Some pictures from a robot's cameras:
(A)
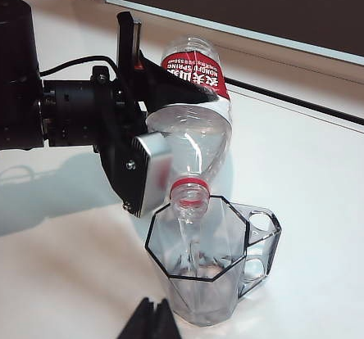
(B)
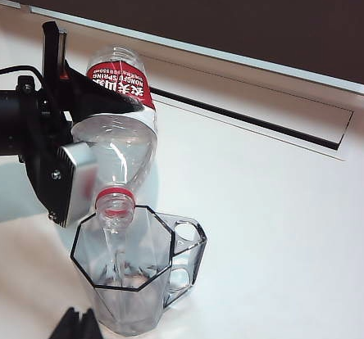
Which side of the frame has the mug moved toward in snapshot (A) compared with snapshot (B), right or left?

right

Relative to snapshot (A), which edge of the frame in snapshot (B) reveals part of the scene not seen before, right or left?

right

